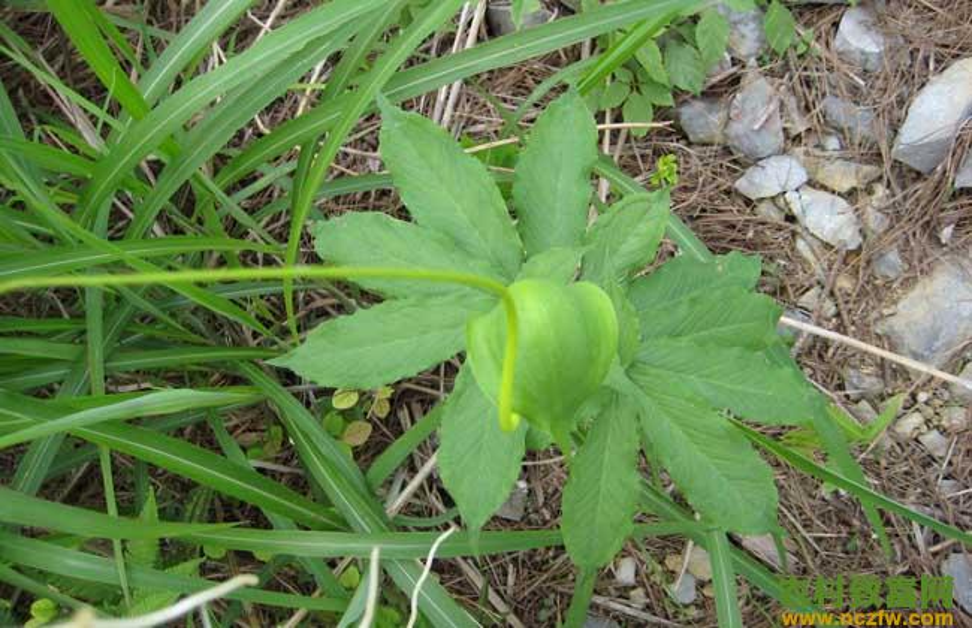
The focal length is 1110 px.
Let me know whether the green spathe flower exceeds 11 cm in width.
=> no
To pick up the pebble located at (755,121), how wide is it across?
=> 3.4 cm
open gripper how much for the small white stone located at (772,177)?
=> 2.3 cm
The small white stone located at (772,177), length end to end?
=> 4.3 cm
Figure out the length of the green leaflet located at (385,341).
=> 9.4 cm
